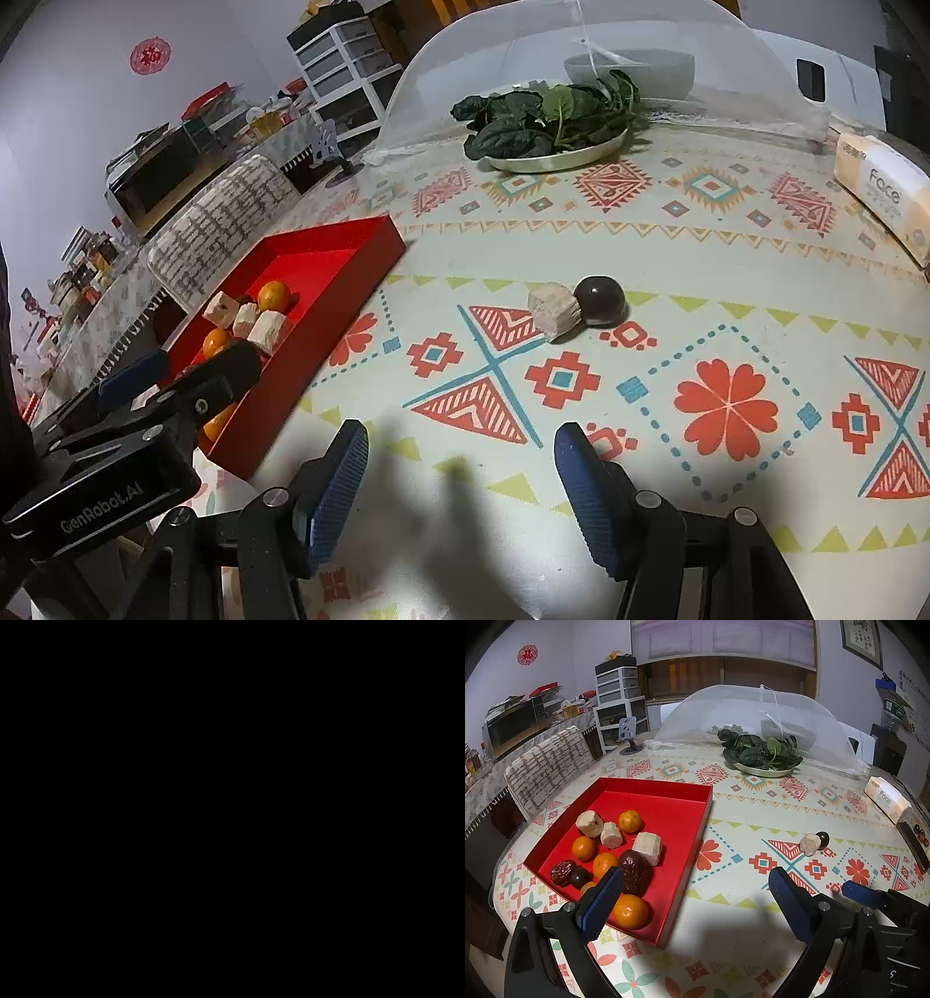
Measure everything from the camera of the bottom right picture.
The red box at pixel <674, 812> sits 28.4 cm from the camera.
Taking depth into account, the dark round fruit at pixel <823, 838> and the red box at pixel <674, 812> are 23.1 cm apart.
The dark round fruit at pixel <823, 838> sits 20.4 cm from the camera.
Between point <685, 942> and point <582, 856>, the one lying at greater depth is point <582, 856>.
Out of point <643, 810> and point <633, 824>, the one further from the camera is point <643, 810>.
Point <663, 700> appears at a camera distance of 135.1 cm.
